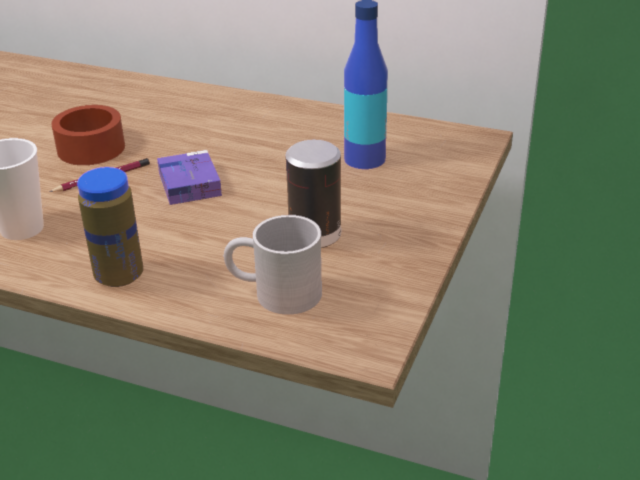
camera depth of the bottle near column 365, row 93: 1234 millimetres.
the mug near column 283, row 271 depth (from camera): 1002 millimetres.
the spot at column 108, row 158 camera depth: 1332 millimetres.
